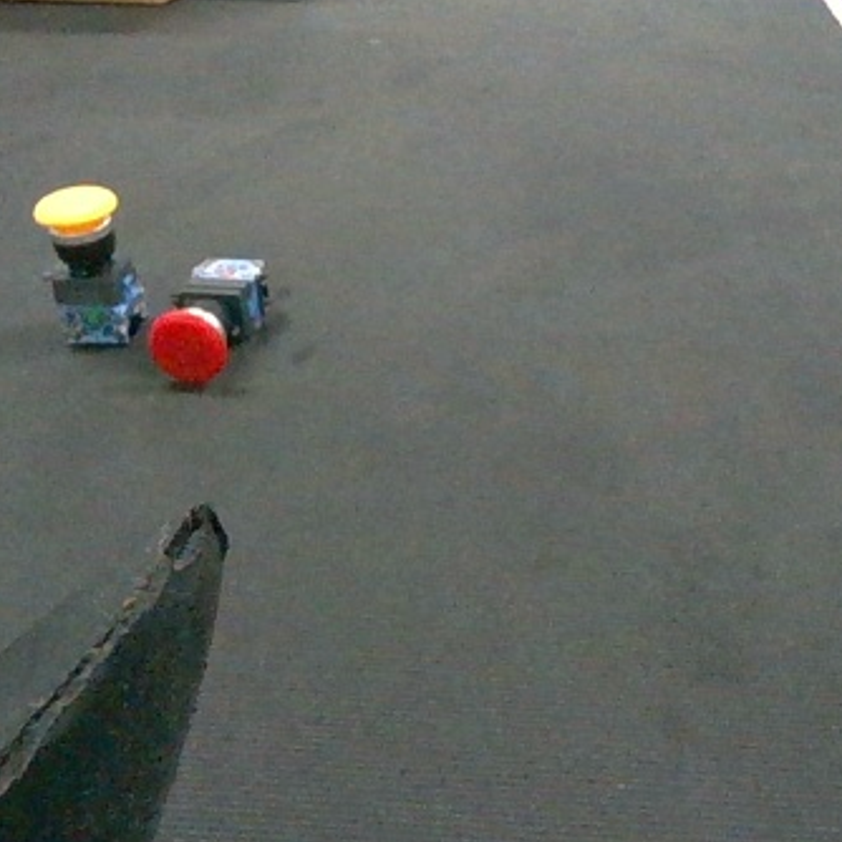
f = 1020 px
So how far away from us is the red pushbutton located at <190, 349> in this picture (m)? Close to 0.489 m.
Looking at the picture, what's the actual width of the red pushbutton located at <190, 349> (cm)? Roughly 3.8 cm.
